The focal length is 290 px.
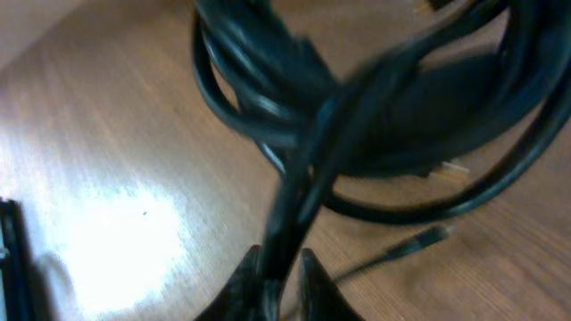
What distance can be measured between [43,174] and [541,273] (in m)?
0.51

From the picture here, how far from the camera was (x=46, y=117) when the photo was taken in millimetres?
433

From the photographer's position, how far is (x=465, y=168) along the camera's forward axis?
0.707ft

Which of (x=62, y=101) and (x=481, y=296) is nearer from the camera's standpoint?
(x=481, y=296)

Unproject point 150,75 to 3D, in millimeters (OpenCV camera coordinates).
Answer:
(-182, -115, 394)

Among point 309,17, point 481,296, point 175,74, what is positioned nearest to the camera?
point 481,296

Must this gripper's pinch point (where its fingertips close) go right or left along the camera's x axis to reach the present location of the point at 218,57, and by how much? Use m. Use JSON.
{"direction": "left", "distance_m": 0.023}

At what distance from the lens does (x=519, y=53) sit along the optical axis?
9.3cm

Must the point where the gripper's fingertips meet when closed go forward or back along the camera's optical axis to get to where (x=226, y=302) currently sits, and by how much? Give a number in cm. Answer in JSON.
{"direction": "back", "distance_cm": 3.2}

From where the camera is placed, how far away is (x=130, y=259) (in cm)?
27.3

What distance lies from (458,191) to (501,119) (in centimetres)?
13.7

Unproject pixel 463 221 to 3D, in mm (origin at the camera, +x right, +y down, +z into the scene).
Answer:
(125, 43, 200)

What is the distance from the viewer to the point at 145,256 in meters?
0.27

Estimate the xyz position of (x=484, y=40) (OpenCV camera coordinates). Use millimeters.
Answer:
(182, -107, 259)

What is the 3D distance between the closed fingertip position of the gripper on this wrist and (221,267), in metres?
0.16

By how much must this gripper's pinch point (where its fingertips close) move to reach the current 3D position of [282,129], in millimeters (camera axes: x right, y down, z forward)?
(0, -45, 3)

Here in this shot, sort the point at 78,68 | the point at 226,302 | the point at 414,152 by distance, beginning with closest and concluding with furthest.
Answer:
the point at 226,302 → the point at 414,152 → the point at 78,68

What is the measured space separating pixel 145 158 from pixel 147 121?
0.176ft

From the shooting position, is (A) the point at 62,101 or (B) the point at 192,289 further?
(A) the point at 62,101

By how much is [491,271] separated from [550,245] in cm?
3.8

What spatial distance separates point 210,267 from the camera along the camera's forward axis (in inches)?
9.60

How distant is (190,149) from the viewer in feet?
1.02

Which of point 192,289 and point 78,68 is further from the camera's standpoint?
point 78,68

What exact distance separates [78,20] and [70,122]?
0.896 ft

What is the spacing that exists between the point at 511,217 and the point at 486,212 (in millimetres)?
14

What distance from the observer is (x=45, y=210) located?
1.120 feet

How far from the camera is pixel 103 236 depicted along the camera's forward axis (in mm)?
296
